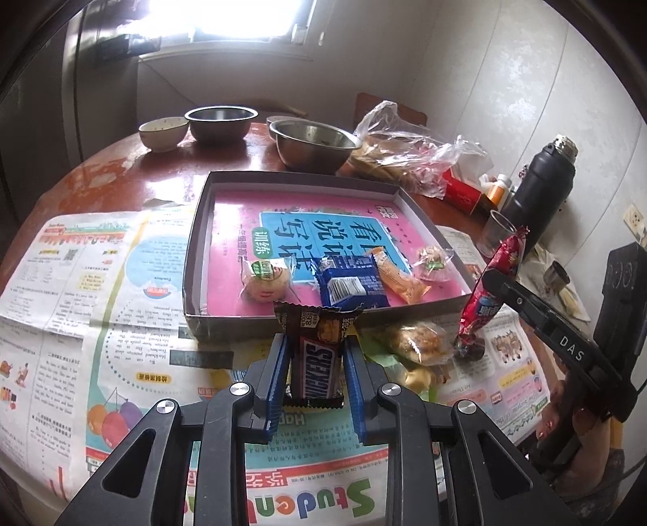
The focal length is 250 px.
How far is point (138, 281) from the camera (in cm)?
19.9
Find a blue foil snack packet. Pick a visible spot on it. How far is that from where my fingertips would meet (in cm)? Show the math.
Where the fingertips would meet: pixel (318, 342), depth ≈ 13.1 cm
Blue foil snack packet: pixel (349, 282), depth ≈ 21.8 cm
Ahead = object depth − fingertip depth = 21.8 − 13.1 = 8.7 cm
Right of the fingertips ≈ 2.7 cm
Down from the fingertips ≈ -3.0 cm
Distance = √(ahead² + right² + down²) = √(8.7² + 2.7² + (-3.0)²) = 9.6 cm
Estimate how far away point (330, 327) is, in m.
0.12
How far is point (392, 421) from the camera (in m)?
0.07
